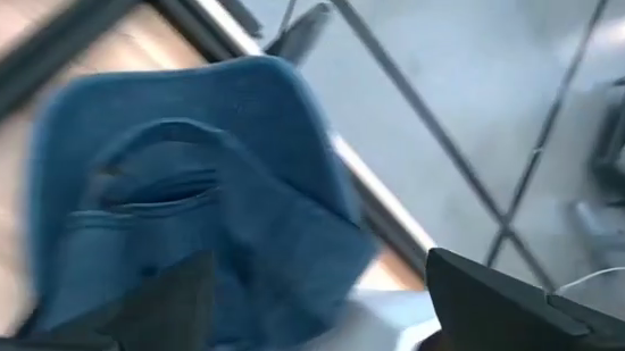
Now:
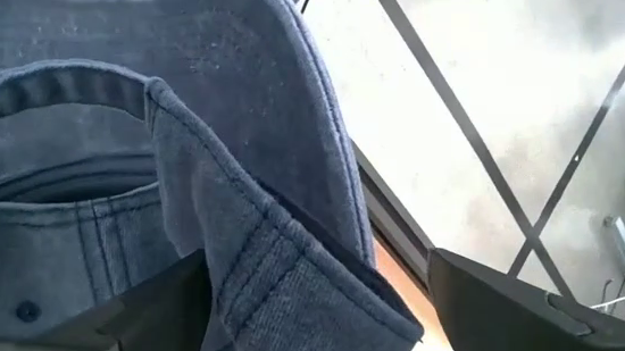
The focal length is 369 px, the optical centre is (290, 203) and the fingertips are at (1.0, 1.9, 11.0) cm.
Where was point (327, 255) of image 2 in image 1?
[323, 214]
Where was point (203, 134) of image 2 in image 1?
[250, 161]
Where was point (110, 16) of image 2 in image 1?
[185, 85]
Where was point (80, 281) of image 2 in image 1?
[180, 249]
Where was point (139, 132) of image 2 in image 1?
[207, 156]
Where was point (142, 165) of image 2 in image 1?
[211, 176]
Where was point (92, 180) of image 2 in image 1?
[184, 186]
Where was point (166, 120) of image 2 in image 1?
[227, 154]
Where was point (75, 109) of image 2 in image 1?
[172, 144]
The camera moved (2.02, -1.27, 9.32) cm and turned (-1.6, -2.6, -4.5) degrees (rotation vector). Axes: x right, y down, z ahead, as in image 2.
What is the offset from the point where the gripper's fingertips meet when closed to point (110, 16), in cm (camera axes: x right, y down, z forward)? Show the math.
In image 1: (185, 85)
Lens distortion: small
With the camera's turn undone = (185, 85) rotated by (1.6, 2.6, 4.5) degrees = (212, 68)
Parallax in x = 212 − 110 = 102 px
Pixels from centre = 212 − 290 = -78 px
Depth = (focal length × move right − pixels from centre × move ahead) / parallax = (369 × 2.02 − (-78) × 9.32) / 102 = (745.38 − (-726.96)) / 102 = 1472.34 / 102 = 14.4 cm
Right of the camera = (x − centre x) × depth / focal length = (110 − 290) × 14.4 / 369 = -7.0 cm
Down from the camera = (y − centre y) × depth / focal length = (16 − 203) × 14.4 / 369 = -7.3 cm
From the fingertips = (right, down, depth) − fingertips = (-7.0, -7.3, 14.4) − (1.0, 1.9, 11.0) = (-8.0, -9.2, 3.4) cm
Between the fingers? no
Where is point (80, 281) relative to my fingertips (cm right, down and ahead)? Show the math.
In image 1: (180, 249)
Lens distortion: small
With the camera's turn undone = (180, 249) rotated by (1.6, 2.6, 4.5) degrees = (195, 230)
Parallax in x = 195 − 80 = 115 px
Pixels from centre = 195 − 290 = -95 px
Depth = (focal length × move right − pixels from centre × move ahead) / parallax = (369 × 2.02 − (-95) × 9.32) / 115 = (745.38 − (-885.4)) / 115 = 1630.78 / 115 = 14.2 cm
Right of the camera = (x − centre x) × depth / focal length = (80 − 290) × 14.2 / 369 = -8.1 cm
Down from the camera = (y − centre y) × depth / focal length = (281 − 203) × 14.2 / 369 = 3.0 cm
From the fingertips = (right, down, depth) − fingertips = (-8.1, 3.0, 14.2) − (1.0, 1.9, 11.0) = (-9.1, 1.1, 3.2) cm
Between the fingers? no
